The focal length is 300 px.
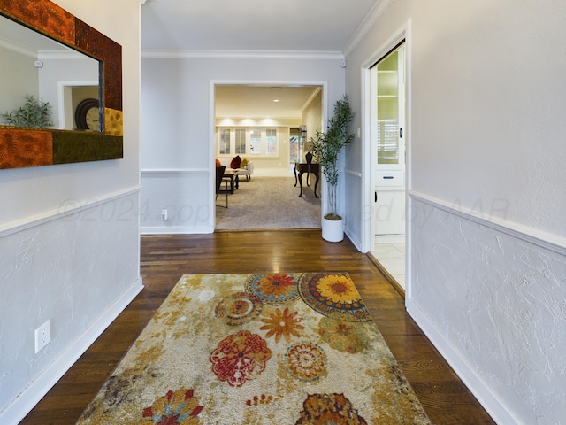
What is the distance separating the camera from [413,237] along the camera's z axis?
6.82ft

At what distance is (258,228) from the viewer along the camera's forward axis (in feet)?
14.3

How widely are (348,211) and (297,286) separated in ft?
5.86

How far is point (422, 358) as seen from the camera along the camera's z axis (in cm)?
165

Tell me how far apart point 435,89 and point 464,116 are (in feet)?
1.22

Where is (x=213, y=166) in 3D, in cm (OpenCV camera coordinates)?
(-94, -62, 410)

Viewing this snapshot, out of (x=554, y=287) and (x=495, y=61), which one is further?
(x=495, y=61)

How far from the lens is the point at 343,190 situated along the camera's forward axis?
4152 millimetres

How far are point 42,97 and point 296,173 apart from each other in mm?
7910

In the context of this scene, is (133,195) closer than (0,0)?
No

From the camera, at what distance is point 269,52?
154 inches

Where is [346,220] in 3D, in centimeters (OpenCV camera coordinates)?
(86, 11, 413)

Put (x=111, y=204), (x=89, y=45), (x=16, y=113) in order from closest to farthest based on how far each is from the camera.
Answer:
(x=16, y=113), (x=89, y=45), (x=111, y=204)

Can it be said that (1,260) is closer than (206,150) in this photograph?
Yes

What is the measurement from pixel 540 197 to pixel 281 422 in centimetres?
130

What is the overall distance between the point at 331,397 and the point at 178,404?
2.25 feet

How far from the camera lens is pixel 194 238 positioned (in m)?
3.93

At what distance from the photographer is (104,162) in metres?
1.91

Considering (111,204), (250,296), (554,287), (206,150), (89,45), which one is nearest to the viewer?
(554,287)

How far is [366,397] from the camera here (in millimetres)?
1379

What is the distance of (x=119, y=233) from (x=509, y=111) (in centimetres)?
229

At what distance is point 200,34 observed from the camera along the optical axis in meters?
3.36

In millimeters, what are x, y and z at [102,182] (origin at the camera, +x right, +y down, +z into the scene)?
(-1127, -185, 1888)
